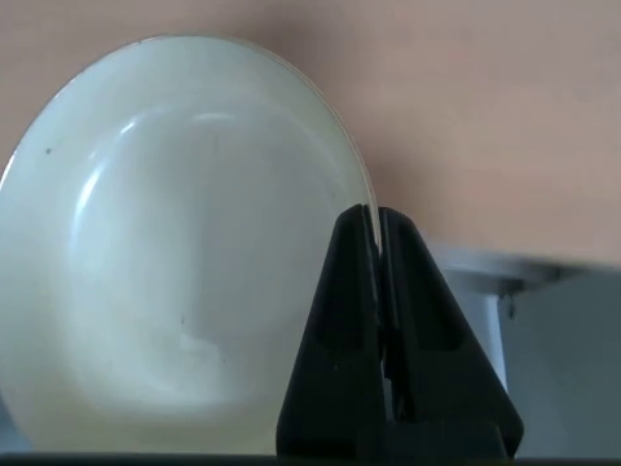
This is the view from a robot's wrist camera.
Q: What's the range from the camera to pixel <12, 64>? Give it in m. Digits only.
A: 0.31
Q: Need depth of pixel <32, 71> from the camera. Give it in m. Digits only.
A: 0.31
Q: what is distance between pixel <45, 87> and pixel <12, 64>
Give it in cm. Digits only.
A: 4
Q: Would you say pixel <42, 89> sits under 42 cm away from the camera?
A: Yep
